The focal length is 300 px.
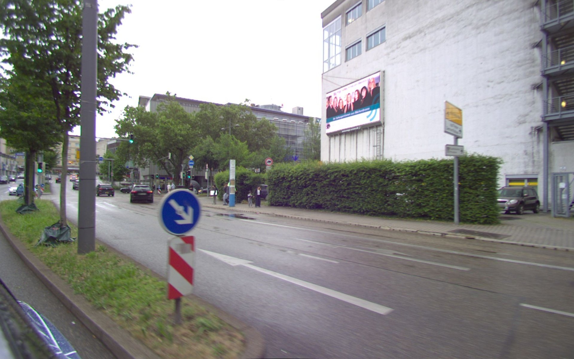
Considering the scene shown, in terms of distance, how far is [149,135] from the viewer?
166 ft

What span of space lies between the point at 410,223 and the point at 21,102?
1706 cm

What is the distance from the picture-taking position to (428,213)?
13.6 meters

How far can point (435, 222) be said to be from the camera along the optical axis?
13330mm

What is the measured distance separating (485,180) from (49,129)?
18.0m

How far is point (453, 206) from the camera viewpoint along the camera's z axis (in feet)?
42.2

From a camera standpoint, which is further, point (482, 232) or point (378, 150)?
point (378, 150)

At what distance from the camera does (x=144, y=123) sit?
54.3 meters

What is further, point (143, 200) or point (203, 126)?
point (203, 126)

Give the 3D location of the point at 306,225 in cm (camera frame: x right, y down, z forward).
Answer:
(101, 196, 1277)

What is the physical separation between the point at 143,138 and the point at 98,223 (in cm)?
4153

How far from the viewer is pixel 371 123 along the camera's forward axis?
109 feet

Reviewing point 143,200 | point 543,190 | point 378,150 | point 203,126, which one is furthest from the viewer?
point 203,126

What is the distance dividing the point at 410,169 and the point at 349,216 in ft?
13.1

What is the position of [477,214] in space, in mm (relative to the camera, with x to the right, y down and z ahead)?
(7864, 1432, 12013)

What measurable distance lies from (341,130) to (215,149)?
16609 millimetres

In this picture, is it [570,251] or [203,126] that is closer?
[570,251]

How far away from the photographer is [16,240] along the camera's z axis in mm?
7286

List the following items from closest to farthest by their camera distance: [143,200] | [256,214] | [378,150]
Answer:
[256,214]
[143,200]
[378,150]

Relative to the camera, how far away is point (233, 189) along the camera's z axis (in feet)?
72.3

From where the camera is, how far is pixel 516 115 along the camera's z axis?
71.3 feet

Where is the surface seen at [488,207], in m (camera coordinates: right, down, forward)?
(8.15, 1.13, 11.79)

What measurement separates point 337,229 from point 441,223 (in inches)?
197
